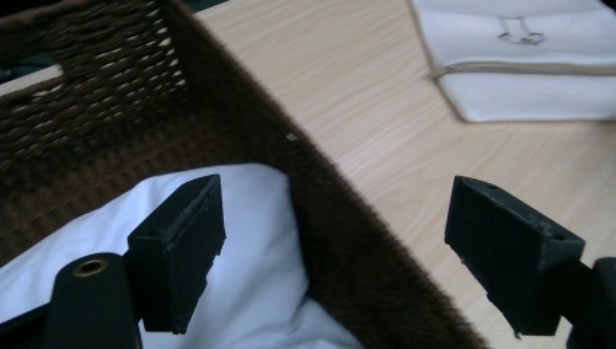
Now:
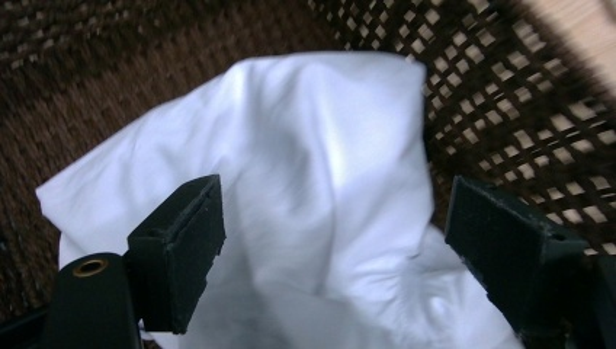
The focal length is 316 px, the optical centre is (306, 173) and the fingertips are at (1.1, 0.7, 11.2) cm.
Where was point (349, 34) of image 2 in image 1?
[249, 144]
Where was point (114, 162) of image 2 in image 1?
[26, 271]
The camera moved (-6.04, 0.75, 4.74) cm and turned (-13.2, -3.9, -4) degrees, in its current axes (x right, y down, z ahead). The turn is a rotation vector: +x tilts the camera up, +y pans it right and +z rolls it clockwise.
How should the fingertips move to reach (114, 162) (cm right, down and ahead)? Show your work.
In image 1: (26, 271)
Lens distortion: small
With the camera's turn undone = (26, 271) rotated by (13.2, 3.9, 4) degrees = (68, 175)
Parallax in x = 68 - 114 = -46 px
Pixels from centre = 68 - 306 = -238 px
Depth = (focal length * move right - pixels from centre * move ahead) / parallax = (316 * (-6.04) - (-238) * 4.74) / (-46) = (-1908.64 - (-1128.12)) / (-46) = -780.52 / (-46) = 17.0 cm
Right of the camera: about -10.5 cm
Down from the camera: about -0.6 cm
Offset = (right, down, depth) - fingertips = (-10.5, -0.6, 17.0) - (1.1, 0.7, 11.2) = (-11.6, -1.3, 5.8) cm
Is that point where the fingertips would close? no
